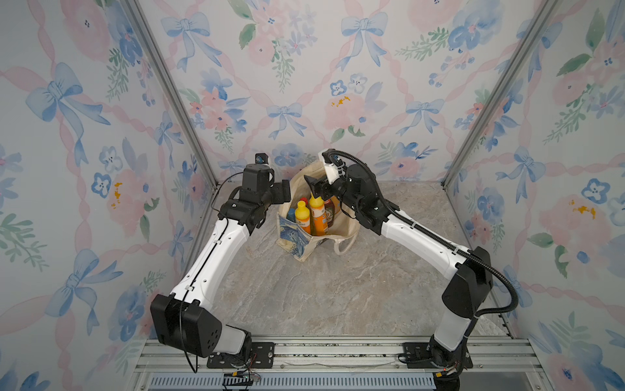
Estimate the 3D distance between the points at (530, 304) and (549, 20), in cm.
86.4
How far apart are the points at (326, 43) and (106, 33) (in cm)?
61.4
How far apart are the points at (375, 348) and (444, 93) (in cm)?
94.6
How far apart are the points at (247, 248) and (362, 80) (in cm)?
78.9
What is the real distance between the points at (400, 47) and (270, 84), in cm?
46.7
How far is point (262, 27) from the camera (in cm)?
77.2
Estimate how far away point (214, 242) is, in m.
0.48
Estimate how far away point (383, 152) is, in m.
1.14
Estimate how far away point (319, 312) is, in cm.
84.9
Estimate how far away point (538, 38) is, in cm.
74.9
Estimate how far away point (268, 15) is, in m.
0.75
